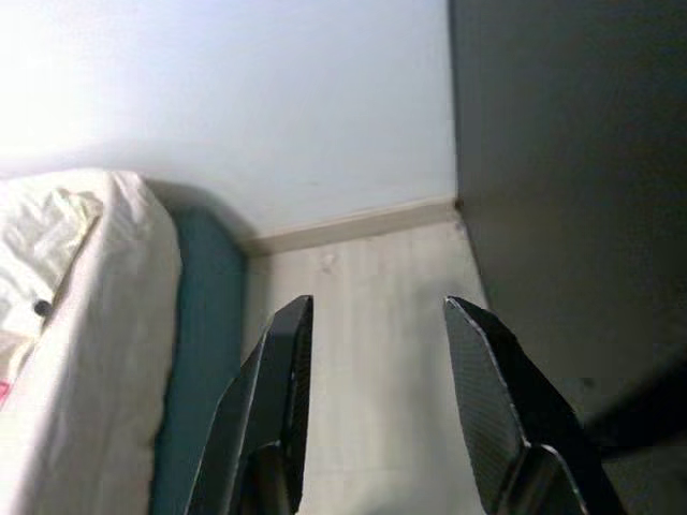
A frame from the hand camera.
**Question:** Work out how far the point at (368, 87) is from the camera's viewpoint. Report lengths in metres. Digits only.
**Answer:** 0.647

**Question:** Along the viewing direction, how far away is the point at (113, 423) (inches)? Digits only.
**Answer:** 21.6

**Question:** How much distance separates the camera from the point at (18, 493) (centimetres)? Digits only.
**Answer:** 44.9

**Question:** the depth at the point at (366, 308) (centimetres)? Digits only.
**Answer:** 88.3

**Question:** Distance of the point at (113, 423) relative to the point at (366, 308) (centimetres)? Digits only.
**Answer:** 48.2

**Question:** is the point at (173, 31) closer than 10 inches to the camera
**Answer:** No

